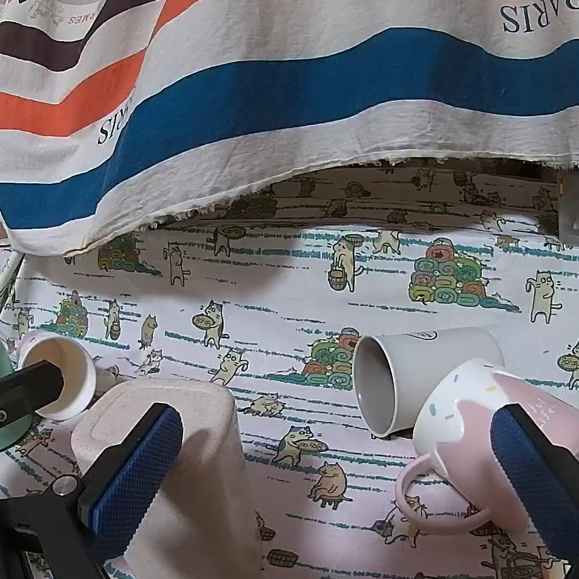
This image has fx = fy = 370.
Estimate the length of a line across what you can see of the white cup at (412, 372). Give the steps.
Real span ≈ 13.0 cm
Opposite edges: (355, 392), (497, 344)
Apparent span = sqrt((497 - 355)^2 + (392 - 344)^2) = 150 px
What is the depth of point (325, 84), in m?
0.288
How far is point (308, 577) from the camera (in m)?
0.155
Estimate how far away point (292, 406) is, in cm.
32.6
